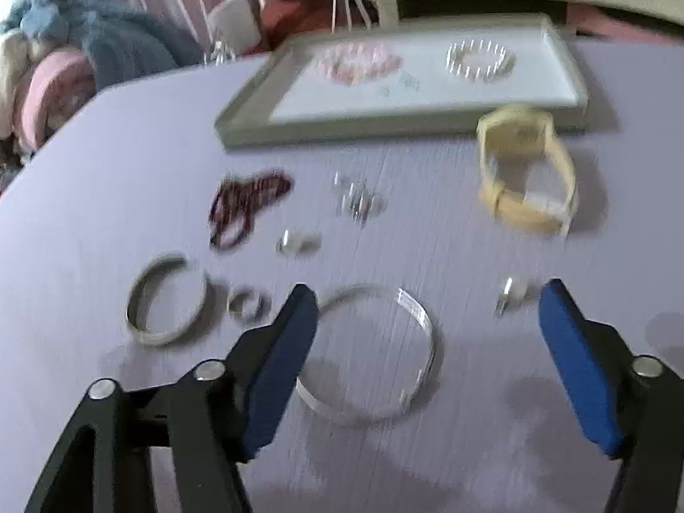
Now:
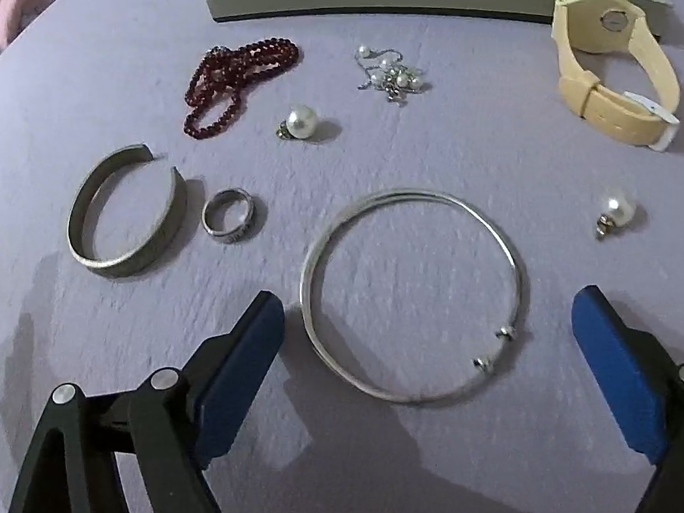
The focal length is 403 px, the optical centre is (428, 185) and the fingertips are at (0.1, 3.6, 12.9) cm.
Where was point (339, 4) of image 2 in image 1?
[321, 136]
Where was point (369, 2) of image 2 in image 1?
[342, 135]
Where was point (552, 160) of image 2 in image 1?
[472, 256]
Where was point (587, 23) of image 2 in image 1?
[505, 141]
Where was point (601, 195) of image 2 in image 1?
[502, 282]
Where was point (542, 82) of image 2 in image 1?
[470, 193]
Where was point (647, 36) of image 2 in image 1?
[554, 142]
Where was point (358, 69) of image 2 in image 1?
[334, 194]
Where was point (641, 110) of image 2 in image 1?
[533, 213]
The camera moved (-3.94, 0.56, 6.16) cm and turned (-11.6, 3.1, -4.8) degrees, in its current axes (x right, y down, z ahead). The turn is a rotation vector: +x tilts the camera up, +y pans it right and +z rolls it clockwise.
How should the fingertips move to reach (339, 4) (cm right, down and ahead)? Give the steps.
Match in image 1: (321, 136)
Lens distortion: too large to triangulate
Estimated depth ≈ 21.7 cm
Right of the camera ≈ -5.3 cm
Down from the camera ≈ -10.7 cm
Offset = (right, down, depth) - fingertips = (-5.3, -10.7, 21.7) - (0.1, 3.6, 12.9) = (-5.4, -14.3, 8.8) cm
Between the fingers? no
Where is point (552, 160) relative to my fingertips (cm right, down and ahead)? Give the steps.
Match in image 1: (472, 256)
Lens distortion: small
With the camera's turn undone = (472, 256) rotated by (11.6, -3.1, 4.8) degrees = (447, 176)
Parallax in x = 447 - 552 = -105 px
Pixels from centre = 447 - 428 = 19 px
Depth = (focal length × move right - pixels from centre × move ahead) / parallax = (403 × (-3.94) - 19 × 6.16) / (-105) = (-1587.82 - 117.04) / (-105) = -1704.86 / (-105) = 16.2 cm
Right of the camera ≈ 5.2 cm
Down from the camera ≈ -1.0 cm
Offset = (right, down, depth) - fingertips = (5.2, -1.0, 16.2) - (0.1, 3.6, 12.9) = (5.1, -4.6, 3.3) cm
Between the fingers? no
